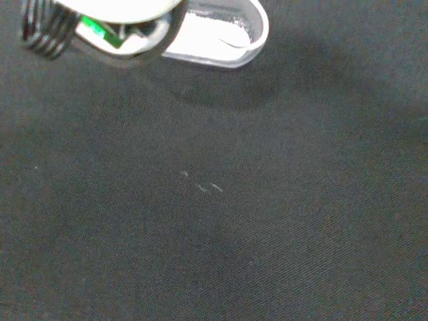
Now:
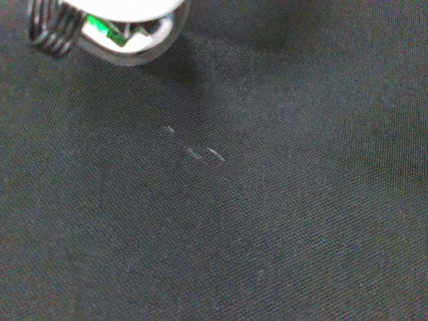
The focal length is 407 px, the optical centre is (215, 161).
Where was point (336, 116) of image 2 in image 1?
[299, 153]
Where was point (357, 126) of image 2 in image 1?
[314, 158]
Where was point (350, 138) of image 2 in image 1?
[309, 167]
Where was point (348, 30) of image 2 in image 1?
[305, 88]
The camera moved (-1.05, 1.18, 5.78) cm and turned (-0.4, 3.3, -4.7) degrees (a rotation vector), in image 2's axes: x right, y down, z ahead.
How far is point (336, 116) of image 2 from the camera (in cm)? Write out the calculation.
Same point in image 1: (299, 153)
Lens distortion: small
With the camera's turn undone = (299, 153) rotated by (0.4, -3.3, 4.7) degrees = (275, 156)
Disparity in x = 275 − 336 = -61 px
Pixels from centre = 275 − 215 = 60 px
Depth = (focal length × move right − pixels from centre × move ahead) / disparity = (407 × (-1.05) − 60 × 5.78) / (-61) = (-427.35 − 346.8) / (-61) = -774.15 / (-61) = 12.7 cm
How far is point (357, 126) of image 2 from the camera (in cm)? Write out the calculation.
Same point in image 1: (314, 158)
Lens distortion: small
With the camera's turn undone = (314, 158) rotated by (0.4, -3.3, 4.7) degrees = (290, 162)
Disparity in x = 290 − 357 = -67 px
Pixels from centre = 290 − 215 = 75 px
Depth = (focal length × move right − pixels from centre × move ahead) / disparity = (407 × (-1.05) − 75 × 5.78) / (-67) = (-427.35 − 433.5) / (-67) = -860.85 / (-67) = 12.8 cm
